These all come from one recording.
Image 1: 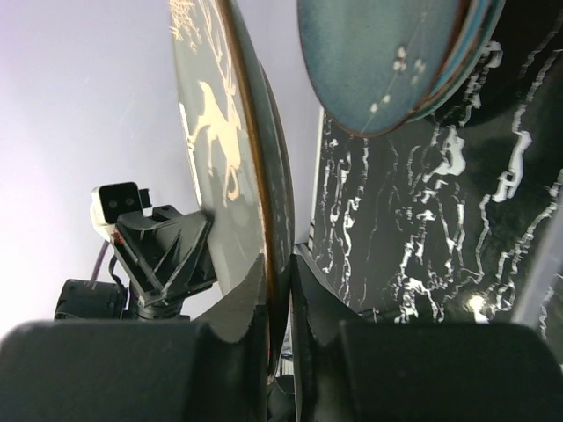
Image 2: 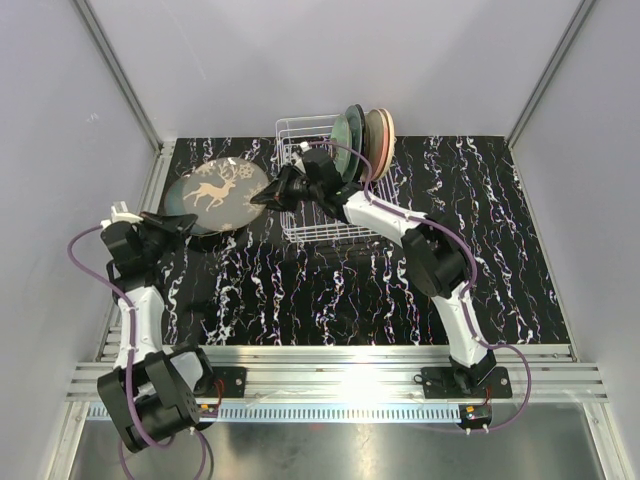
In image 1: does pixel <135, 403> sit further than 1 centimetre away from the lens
yes
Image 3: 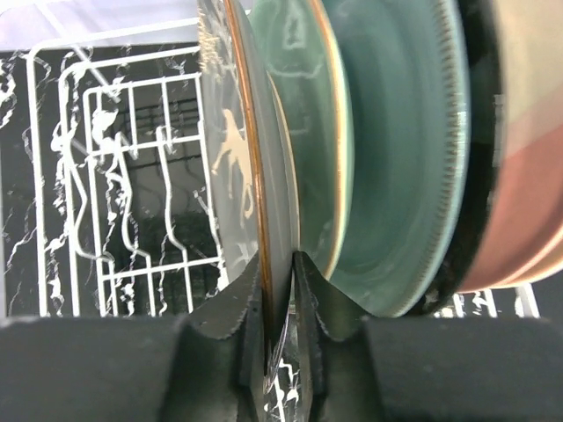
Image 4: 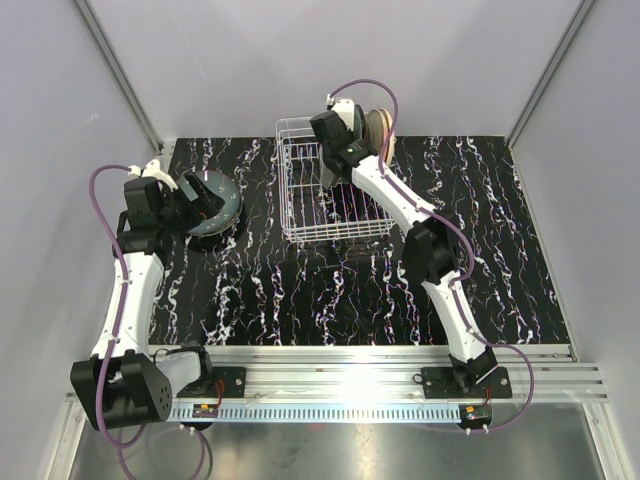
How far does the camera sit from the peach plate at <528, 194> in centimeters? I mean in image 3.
16.1 centimetres
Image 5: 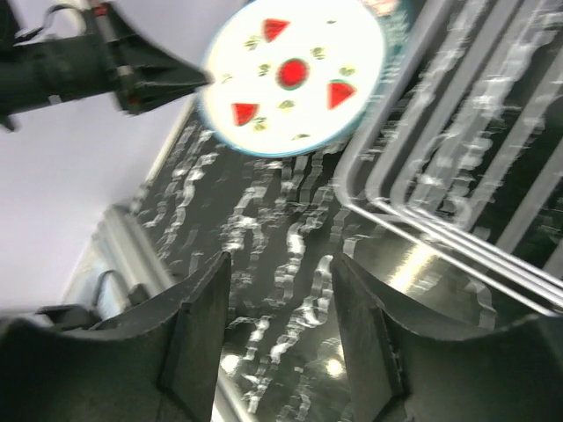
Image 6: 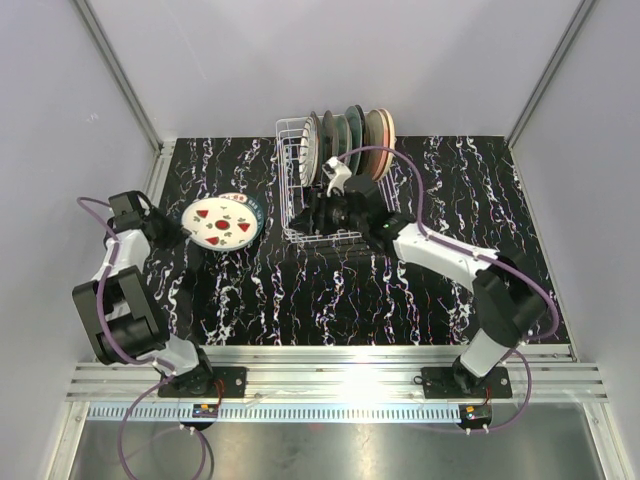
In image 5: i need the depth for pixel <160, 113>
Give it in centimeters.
62.0 centimetres
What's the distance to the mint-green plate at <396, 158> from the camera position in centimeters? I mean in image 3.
14.7 centimetres
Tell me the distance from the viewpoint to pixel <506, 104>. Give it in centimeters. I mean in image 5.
27.4 centimetres
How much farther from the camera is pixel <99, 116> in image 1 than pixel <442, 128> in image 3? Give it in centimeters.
36.0 centimetres
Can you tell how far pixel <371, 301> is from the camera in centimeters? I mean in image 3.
17.3 centimetres
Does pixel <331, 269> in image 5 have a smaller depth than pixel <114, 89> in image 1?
yes
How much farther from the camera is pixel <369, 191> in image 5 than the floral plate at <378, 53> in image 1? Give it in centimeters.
4.9 centimetres
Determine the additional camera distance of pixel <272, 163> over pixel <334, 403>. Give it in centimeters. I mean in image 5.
10.6 centimetres
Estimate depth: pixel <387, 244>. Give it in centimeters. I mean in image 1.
38.8 centimetres
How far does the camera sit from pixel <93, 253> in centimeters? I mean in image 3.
31.1 centimetres
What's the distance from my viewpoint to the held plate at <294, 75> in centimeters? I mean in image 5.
39.6 centimetres
